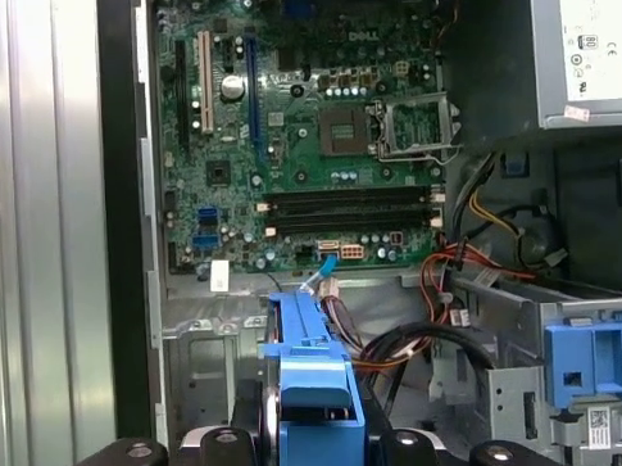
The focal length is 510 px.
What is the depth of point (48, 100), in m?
0.456
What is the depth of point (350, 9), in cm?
44.4
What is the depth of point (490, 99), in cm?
36.5
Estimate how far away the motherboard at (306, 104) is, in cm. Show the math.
True span ~ 22.1 cm
Endpoints: (305, 14), (310, 267)
Apparent span = sqrt((310 - 305)**2 + (267 - 14)**2) = 253 px
Depth = focal length * true span / apparent span = 510 * 22.1 / 253 = 44.5 cm
